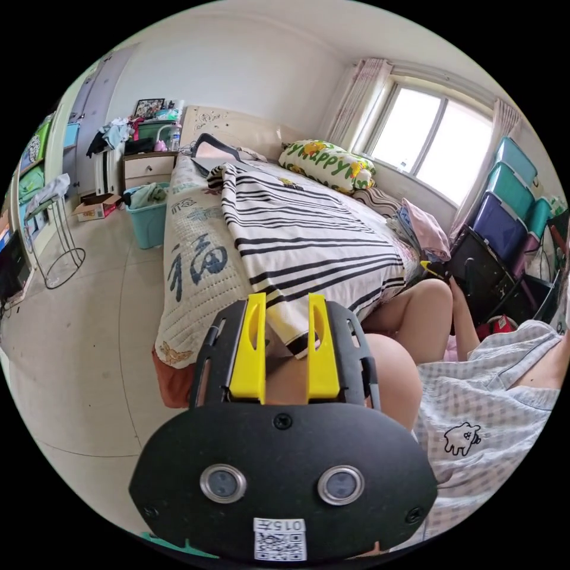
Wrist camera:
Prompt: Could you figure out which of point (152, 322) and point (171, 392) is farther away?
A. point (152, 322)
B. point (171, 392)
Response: A

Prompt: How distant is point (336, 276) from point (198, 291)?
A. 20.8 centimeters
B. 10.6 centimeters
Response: A

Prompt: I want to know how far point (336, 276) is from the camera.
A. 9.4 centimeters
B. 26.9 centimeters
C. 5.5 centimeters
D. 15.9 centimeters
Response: B

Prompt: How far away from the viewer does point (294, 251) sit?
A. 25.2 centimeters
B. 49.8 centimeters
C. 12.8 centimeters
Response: A

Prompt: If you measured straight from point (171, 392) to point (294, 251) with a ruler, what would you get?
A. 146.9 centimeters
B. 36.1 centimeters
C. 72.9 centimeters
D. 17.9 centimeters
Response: B

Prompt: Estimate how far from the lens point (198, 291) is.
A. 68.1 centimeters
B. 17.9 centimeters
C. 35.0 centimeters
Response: B

